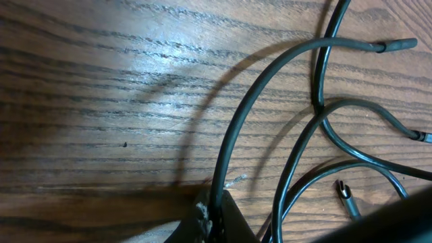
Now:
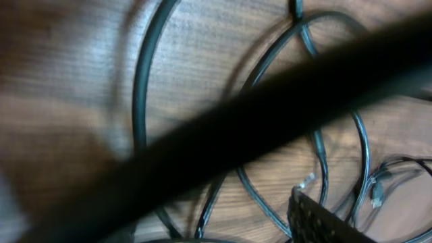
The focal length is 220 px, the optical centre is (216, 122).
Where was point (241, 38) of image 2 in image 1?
[272, 124]
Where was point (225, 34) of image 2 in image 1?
[258, 123]
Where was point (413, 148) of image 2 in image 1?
out of view
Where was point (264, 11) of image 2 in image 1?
[289, 100]
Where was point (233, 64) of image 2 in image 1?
[266, 146]
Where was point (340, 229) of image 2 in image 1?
on the gripper
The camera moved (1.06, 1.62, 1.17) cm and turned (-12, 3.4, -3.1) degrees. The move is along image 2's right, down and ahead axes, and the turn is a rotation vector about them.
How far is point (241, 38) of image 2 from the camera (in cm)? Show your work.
In image 1: (272, 124)
Lens distortion: small
Without the rotation = (272, 124) rotated by (12, -3.4, 3.1) degrees = (260, 80)
Disparity in y = 80 - 38 = 42 px
Pixels from centre = 80 - 122 = -42 px
Depth = (focal length × move down - pixels from centre × move ahead) / disparity = (220 × 1.62 - (-42) × 1.17) / 42 = (356.4 - (-49.14)) / 42 = 405.54 / 42 = 9.7 cm
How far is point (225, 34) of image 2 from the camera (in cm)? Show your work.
In image 1: (258, 123)
Lens distortion: small
Without the rotation = (258, 123) rotated by (12, -3.4, 3.1) degrees = (246, 78)
Disparity in y = 78 - 34 = 44 px
Pixels from centre = 78 - 122 = -44 px
Depth = (focal length × move down - pixels from centre × move ahead) / disparity = (220 × 1.62 - (-44) × 1.17) / 44 = (356.4 - (-51.48)) / 44 = 407.88 / 44 = 9.3 cm
